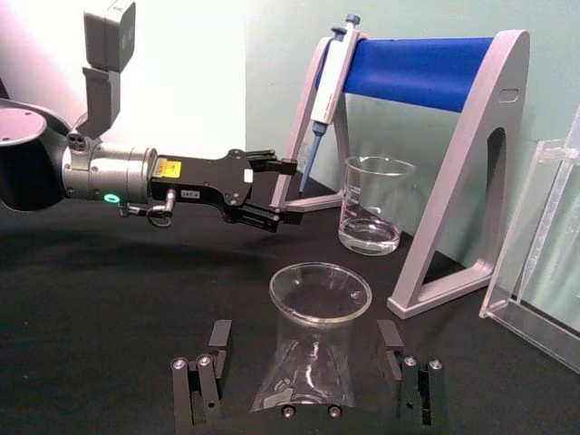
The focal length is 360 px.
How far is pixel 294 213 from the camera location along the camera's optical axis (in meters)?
0.338

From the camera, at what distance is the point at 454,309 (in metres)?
0.381

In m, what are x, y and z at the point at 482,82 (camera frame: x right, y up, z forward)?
(0.169, 0.117, 0.307)

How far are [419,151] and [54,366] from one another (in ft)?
1.612

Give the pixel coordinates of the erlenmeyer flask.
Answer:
(313,348)

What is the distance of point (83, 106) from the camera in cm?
88.7

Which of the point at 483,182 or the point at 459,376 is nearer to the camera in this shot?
the point at 459,376

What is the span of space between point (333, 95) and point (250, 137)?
0.615m

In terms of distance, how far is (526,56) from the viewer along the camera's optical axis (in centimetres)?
30.3

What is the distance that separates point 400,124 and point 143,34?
0.695m

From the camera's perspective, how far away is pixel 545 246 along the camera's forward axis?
14.76 inches

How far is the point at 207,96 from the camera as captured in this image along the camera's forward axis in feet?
3.255

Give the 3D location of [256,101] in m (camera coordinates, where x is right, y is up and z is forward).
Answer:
(-0.084, 0.317, 0.969)

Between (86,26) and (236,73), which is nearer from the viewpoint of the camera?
(86,26)

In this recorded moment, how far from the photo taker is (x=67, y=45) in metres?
0.823

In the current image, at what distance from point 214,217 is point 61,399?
335 millimetres

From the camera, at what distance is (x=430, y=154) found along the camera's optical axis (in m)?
0.498

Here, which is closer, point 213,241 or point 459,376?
point 459,376
